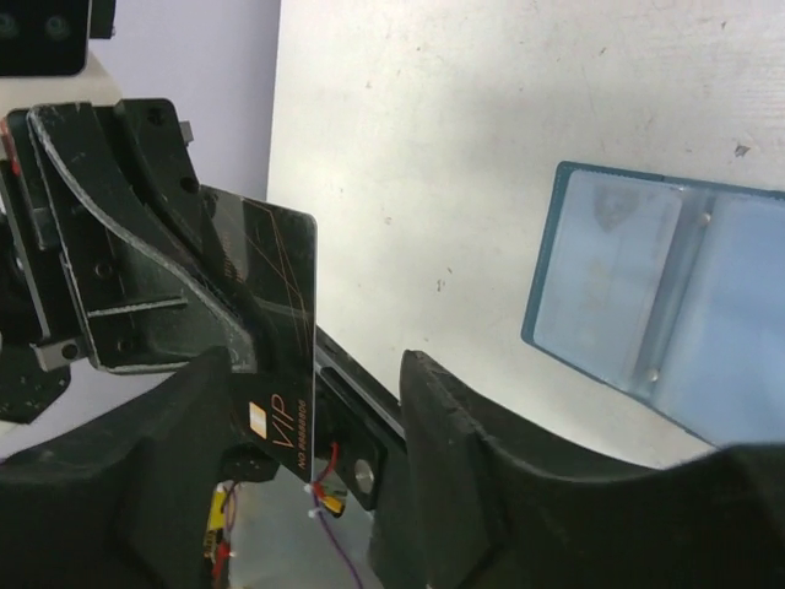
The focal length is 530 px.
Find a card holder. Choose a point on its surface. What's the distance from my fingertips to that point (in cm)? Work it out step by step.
Where the fingertips would meet: pixel (313, 359), depth ≈ 14.9 cm
Card holder: pixel (687, 307), depth ≈ 21.9 cm
Ahead = object depth - fingertip depth = 21.9 - 14.9 = 7.0 cm
Right of the fingertips ≈ 15.4 cm
Down from the fingertips ≈ -1.2 cm
Straight-line distance = sqrt(ahead^2 + right^2 + down^2) = sqrt(7.0^2 + 15.4^2 + (-1.2)^2) = 17.0 cm
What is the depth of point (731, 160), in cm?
21.2
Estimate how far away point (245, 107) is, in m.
0.684
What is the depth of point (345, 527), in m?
0.533
